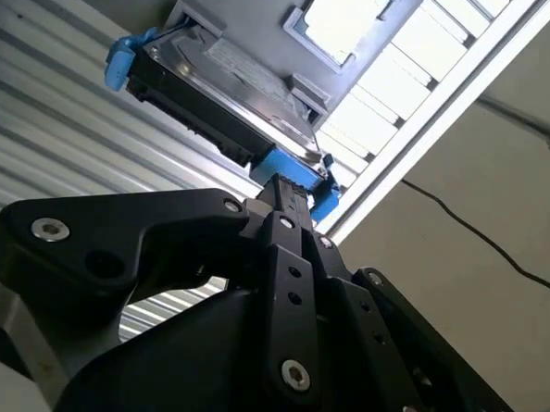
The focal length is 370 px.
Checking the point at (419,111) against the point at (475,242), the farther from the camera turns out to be the point at (475,242).
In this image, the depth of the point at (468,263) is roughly 142.3cm.
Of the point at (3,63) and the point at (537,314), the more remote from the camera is the point at (537,314).
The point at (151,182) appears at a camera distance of 35.1cm.
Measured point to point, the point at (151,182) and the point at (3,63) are 14.7cm apart.
